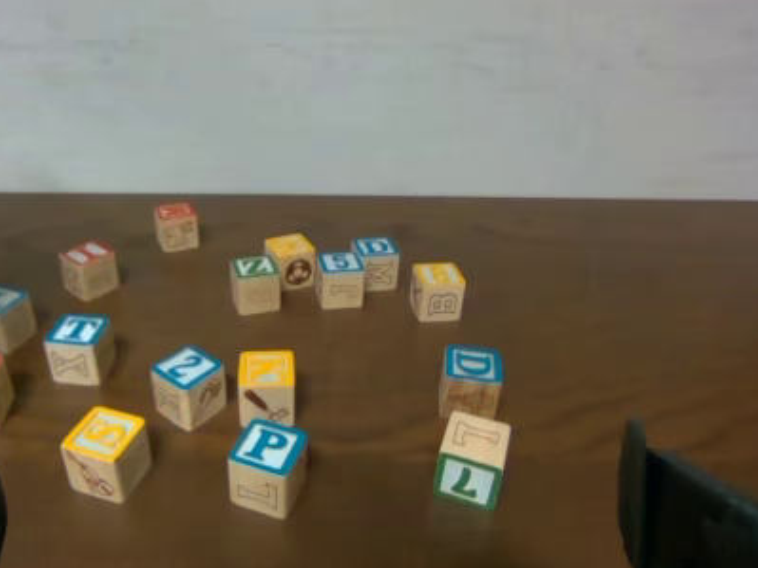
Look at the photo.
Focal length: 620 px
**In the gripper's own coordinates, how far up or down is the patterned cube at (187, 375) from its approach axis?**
down 111 millimeters

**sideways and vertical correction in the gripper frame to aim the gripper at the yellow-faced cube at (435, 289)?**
right 88 millimeters / down 107 millimeters

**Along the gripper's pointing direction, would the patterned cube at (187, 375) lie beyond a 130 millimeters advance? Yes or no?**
yes

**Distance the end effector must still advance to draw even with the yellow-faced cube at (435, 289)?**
317 millimeters

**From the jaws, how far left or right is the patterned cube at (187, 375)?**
left 66 millimeters

